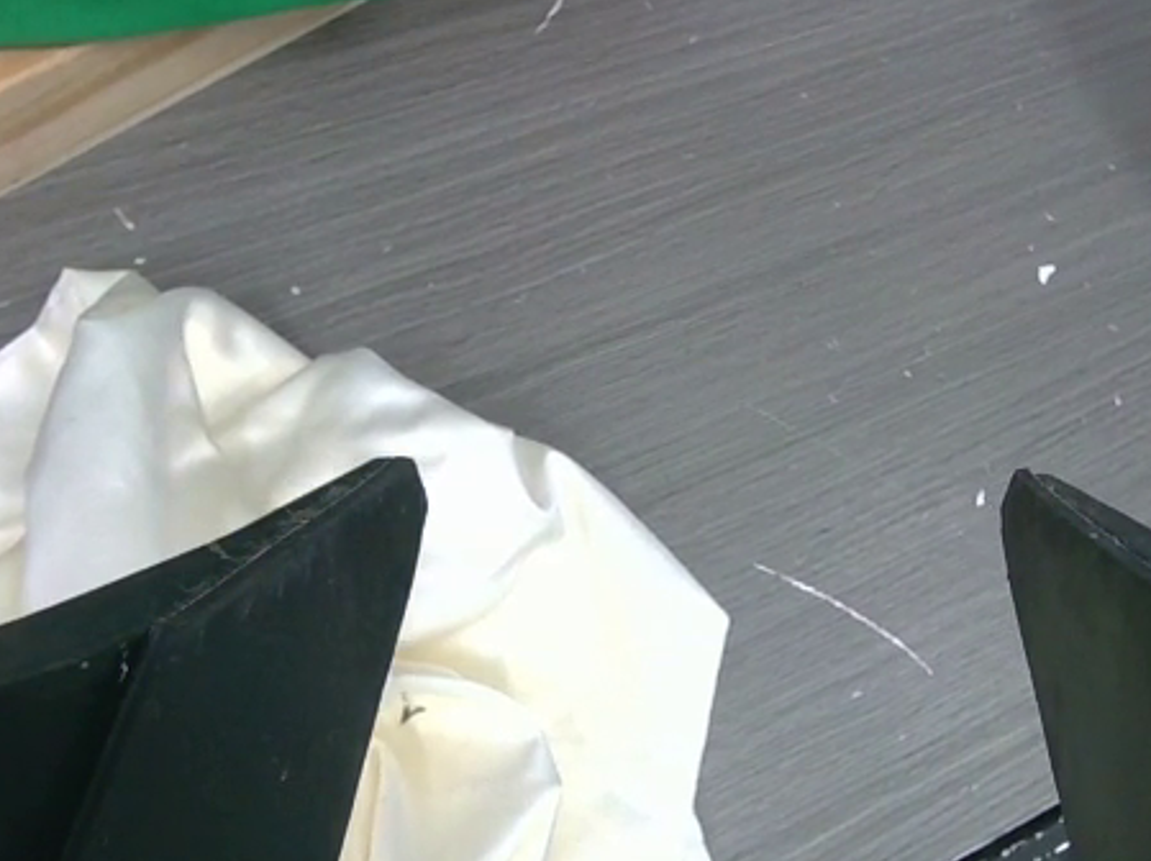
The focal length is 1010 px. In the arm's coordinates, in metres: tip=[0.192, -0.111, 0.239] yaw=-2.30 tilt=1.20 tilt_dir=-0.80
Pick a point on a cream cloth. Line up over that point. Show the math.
Cream cloth: pixel (526, 844)
Where the gripper would land: (600, 596)
Gap right in the picture ≈ -0.020 m
Gap up in the picture ≈ -0.071 m
Picture right, in the arm's axes = (cos(yaw), sin(yaw)) = (cos(-2.30), sin(-2.30)) = (-0.666, -0.746)
Picture up, in the arm's axes = (-sin(yaw), cos(yaw)) = (0.746, -0.666)
Move = gap right × picture right + gap up × picture up = -0.020 × (-0.666, -0.746) + (-0.071) × (0.746, -0.666) = (-0.040, 0.062) m
New position = tip + move = (0.192, -0.111) + (-0.040, 0.062) = (0.152, -0.049) m
Length of the move = √((-0.040)² + 0.062²) = 0.074 m
Lined up to begin with (within 0.02 m)? 0.074 ≥ 0.02, so no
